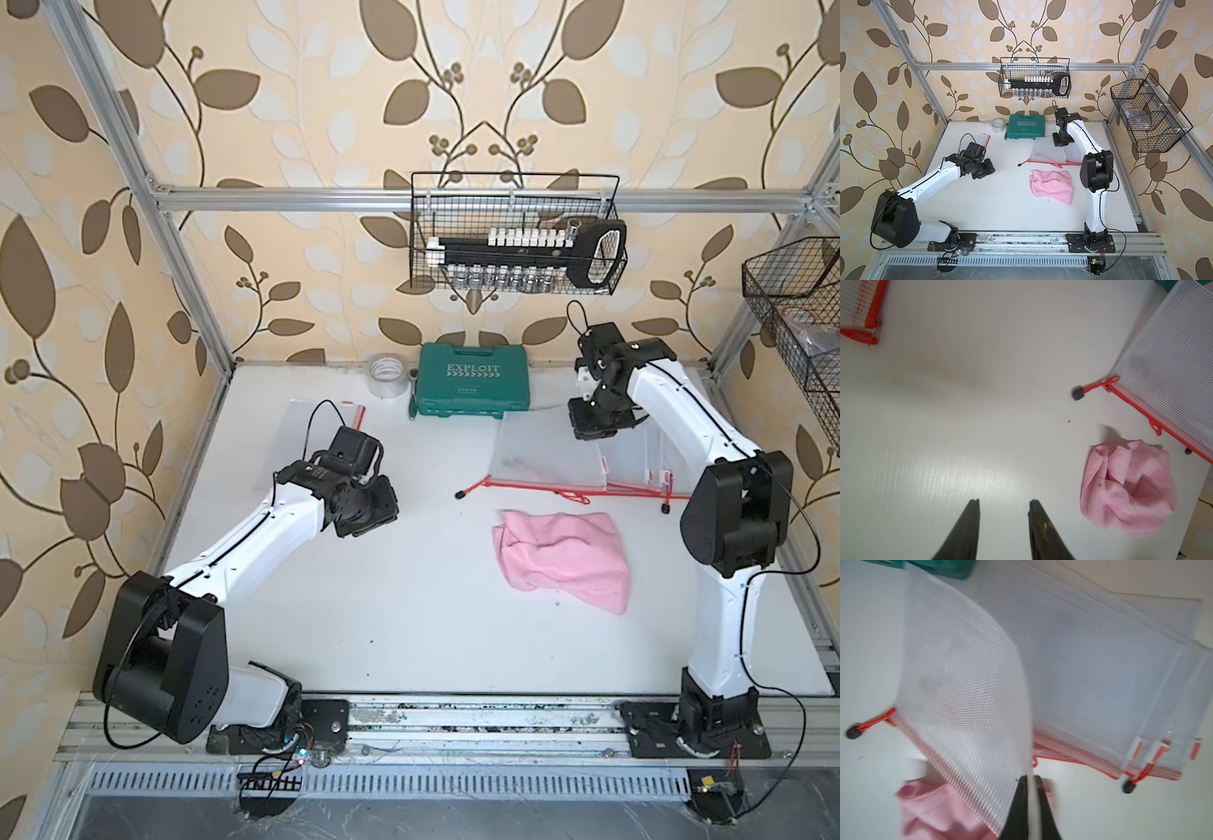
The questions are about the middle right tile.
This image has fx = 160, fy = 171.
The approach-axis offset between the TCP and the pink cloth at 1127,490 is 135 mm.
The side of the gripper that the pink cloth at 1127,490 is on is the right.
